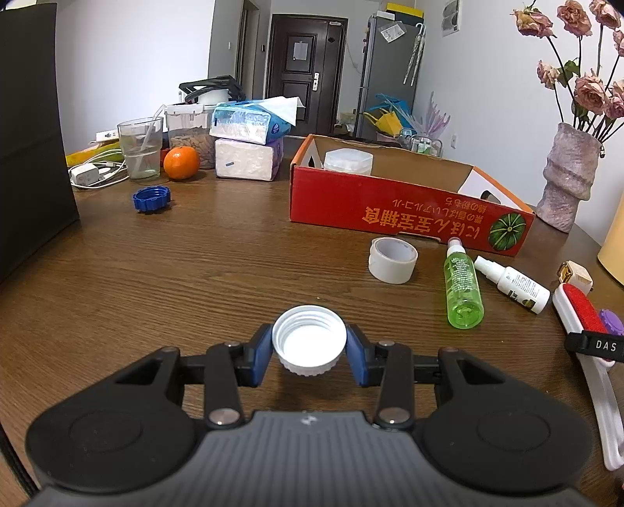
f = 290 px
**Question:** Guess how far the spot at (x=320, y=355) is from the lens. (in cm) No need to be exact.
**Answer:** 14 cm

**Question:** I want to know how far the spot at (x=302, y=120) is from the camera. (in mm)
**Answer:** 4372 mm

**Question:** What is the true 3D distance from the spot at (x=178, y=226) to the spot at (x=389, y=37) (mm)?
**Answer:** 3048 mm

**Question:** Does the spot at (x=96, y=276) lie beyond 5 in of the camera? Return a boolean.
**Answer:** true

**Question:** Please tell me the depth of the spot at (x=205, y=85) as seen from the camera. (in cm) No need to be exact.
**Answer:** 44 cm

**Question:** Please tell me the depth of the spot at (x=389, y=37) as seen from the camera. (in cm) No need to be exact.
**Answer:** 221 cm

